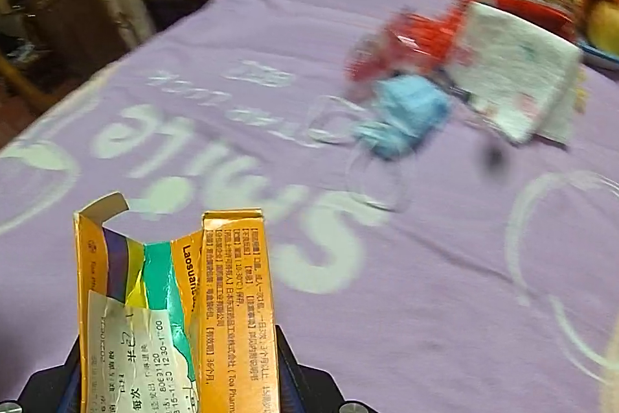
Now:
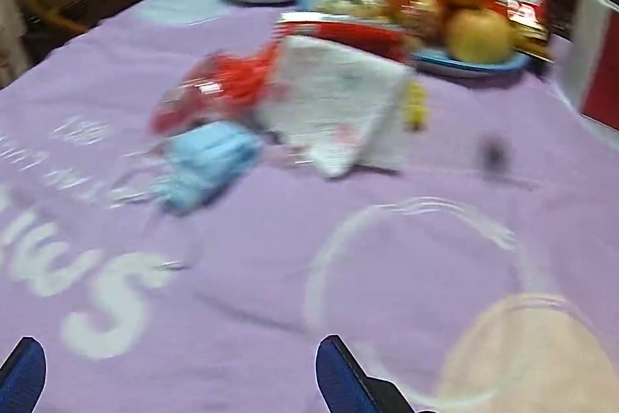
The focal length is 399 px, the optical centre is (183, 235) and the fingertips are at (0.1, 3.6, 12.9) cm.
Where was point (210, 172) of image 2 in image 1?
[414, 121]
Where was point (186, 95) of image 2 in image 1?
[386, 45]
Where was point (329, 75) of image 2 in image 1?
[512, 45]
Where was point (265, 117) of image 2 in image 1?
[453, 78]
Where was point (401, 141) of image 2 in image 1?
[570, 117]
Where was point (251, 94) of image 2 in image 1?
[440, 54]
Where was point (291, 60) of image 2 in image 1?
[476, 26]
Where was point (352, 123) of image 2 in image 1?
[532, 93]
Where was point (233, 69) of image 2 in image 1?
[423, 27]
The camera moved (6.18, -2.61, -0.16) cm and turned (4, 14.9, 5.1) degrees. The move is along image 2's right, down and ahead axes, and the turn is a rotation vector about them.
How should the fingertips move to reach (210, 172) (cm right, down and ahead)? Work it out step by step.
Match in image 1: (414, 121)
Lens distortion: too large to triangulate
Depth by eye ≈ 24.3 cm
Right of the camera = (x − centre x) × depth ÷ focal length = (210 − 183) × 24.3 ÷ 399 = 1.6 cm
Down from the camera = (y − centre y) × depth ÷ focal length = (172 − 235) × 24.3 ÷ 399 = -3.8 cm
From the fingertips = (right, down, depth) − fingertips = (1.6, -3.8, 24.3) − (0.1, 3.6, 12.9) = (1.5, -7.4, 11.4) cm
Between the fingers? no
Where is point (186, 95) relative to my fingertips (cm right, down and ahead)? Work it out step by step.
Match in image 1: (386, 45)
Lens distortion: too large to triangulate
Depth by eye ≈ 26.3 cm
Right of the camera ≈ 0.2 cm
Down from the camera ≈ -9.6 cm
From the fingertips = (right, down, depth) − fingertips = (0.2, -9.6, 26.3) − (0.1, 3.6, 12.9) = (0.1, -13.2, 13.4) cm
Between the fingers? no
